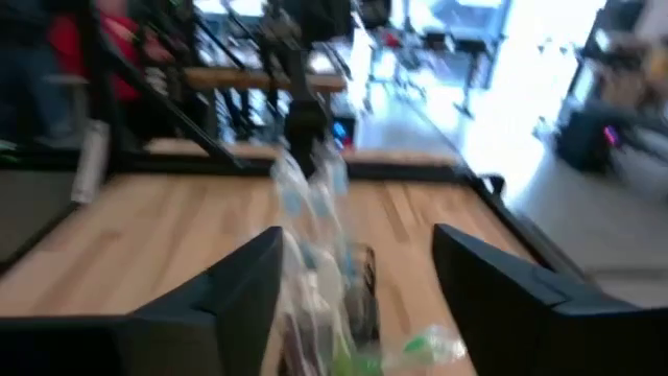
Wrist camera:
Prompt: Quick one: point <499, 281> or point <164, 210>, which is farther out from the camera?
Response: Point <164, 210>

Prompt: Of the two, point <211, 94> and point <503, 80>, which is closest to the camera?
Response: Point <211, 94>

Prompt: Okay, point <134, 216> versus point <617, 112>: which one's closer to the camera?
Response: Point <134, 216>

